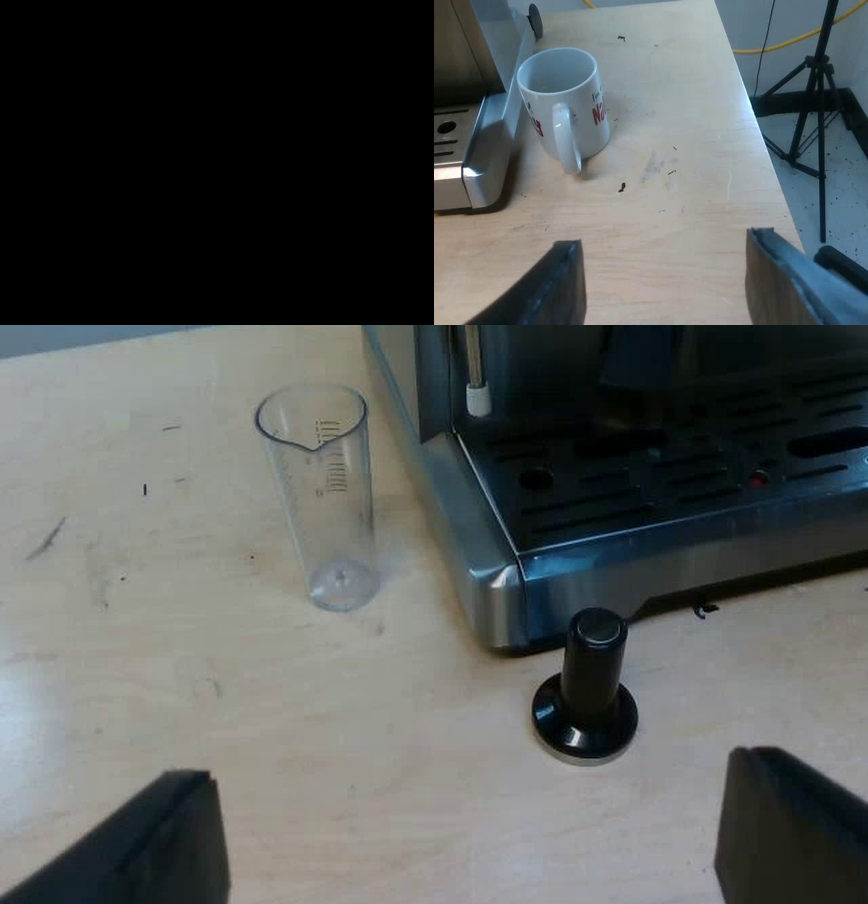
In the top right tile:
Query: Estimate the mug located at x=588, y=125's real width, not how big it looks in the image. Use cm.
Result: 7.9 cm.
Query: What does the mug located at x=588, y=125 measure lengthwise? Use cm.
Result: 14.0 cm.
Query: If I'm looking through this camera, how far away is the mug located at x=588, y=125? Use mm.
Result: 437 mm.
